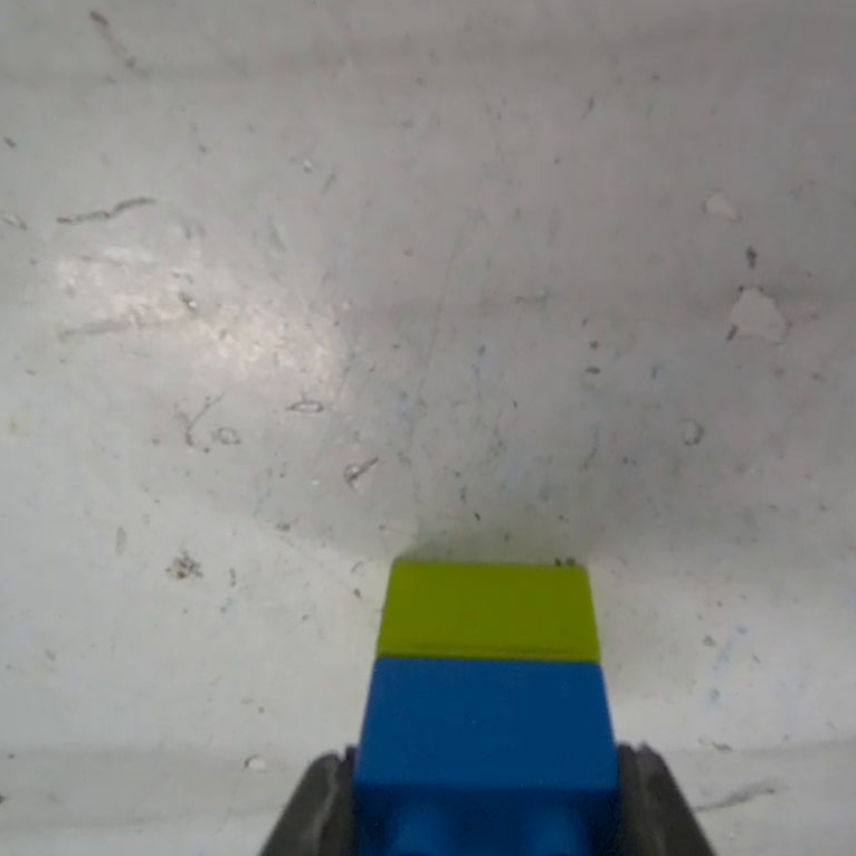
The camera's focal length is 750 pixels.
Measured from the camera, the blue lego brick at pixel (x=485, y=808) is 8.5 centimetres away.
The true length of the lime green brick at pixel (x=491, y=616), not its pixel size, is 3.0 centimetres.
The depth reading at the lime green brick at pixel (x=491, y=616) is 10.8 centimetres.
